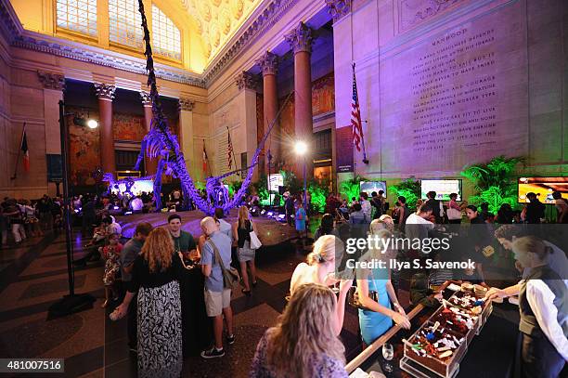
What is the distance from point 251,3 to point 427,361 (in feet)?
67.2

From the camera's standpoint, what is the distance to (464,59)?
24.7 ft

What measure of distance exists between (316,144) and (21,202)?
55.2ft

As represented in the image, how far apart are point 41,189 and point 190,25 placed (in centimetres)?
1943

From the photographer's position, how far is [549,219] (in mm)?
6109

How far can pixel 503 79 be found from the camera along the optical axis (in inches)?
266

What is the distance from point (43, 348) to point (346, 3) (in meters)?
14.3

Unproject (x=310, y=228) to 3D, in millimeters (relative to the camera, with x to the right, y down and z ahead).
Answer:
(1058, 1597, 9312)

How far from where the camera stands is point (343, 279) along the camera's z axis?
2115 millimetres

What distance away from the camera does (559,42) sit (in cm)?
597

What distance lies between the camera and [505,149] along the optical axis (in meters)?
6.75

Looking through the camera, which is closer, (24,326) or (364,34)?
(24,326)

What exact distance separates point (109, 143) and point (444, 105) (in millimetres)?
22229

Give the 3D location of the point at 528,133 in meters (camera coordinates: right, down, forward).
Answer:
(6.72, -1.53, 6.39)

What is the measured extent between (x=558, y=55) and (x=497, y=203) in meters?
4.04

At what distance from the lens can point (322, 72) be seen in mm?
16172

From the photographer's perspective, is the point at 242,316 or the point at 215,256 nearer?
the point at 215,256

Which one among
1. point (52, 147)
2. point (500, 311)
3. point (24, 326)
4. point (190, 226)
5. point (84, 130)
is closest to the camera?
point (500, 311)

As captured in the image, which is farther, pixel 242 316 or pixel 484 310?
pixel 242 316

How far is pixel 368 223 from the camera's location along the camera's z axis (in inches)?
254

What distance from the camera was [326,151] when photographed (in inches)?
648

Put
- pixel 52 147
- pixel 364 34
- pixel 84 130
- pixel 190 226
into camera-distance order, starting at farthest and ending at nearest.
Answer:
pixel 84 130 > pixel 52 147 > pixel 364 34 > pixel 190 226

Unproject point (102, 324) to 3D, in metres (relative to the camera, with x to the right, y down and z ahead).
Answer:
(-2.74, 2.05, 3.51)
